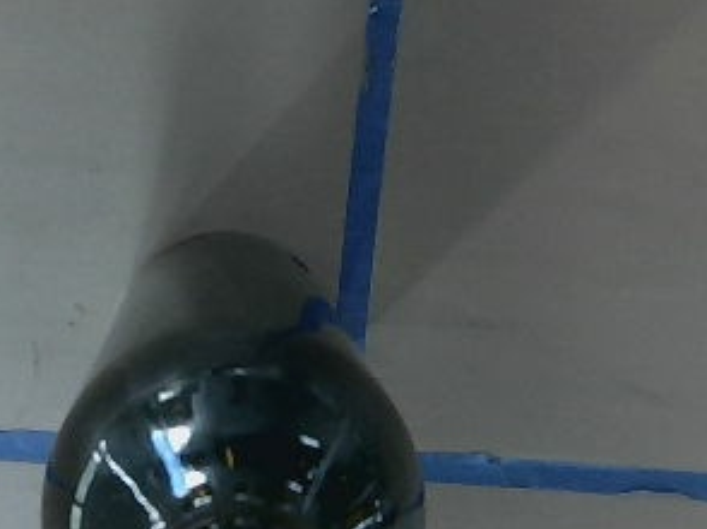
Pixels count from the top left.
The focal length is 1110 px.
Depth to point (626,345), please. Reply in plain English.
In this image, the depth of point (626,345) is roughly 37.1 cm.
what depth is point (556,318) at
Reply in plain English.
The range from the camera to point (556,318) is 36.7 cm.
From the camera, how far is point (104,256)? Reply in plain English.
The photo places point (104,256) at a depth of 34.4 cm.
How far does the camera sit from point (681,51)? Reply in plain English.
Relative to the camera, point (681,51) sits at a depth of 35.6 cm.
